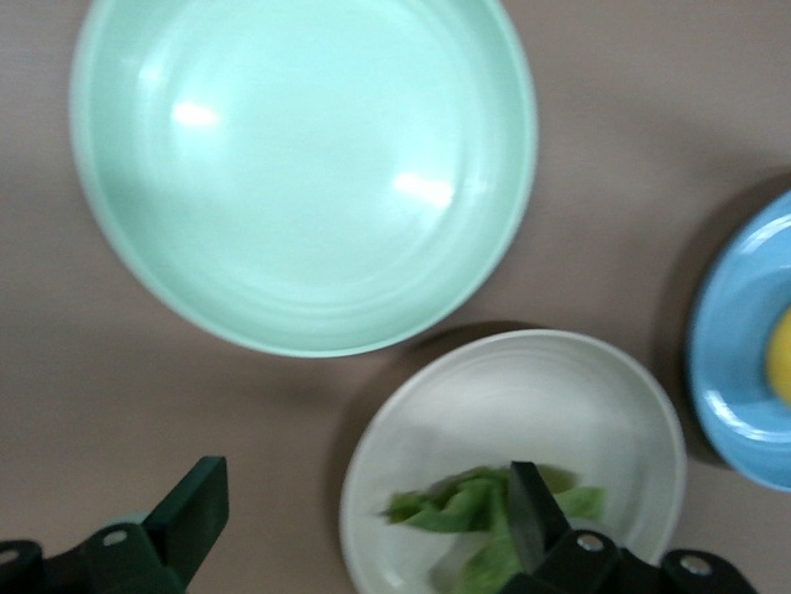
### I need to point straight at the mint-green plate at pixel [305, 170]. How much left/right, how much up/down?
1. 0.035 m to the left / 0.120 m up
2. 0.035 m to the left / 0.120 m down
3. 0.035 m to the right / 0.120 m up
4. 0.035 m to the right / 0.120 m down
1

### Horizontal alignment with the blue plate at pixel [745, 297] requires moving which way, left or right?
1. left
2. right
2

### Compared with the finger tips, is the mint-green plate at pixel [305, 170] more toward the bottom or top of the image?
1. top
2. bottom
1

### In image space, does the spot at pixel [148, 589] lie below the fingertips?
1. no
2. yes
2

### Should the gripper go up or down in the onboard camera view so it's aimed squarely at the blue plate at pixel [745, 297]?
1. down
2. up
2

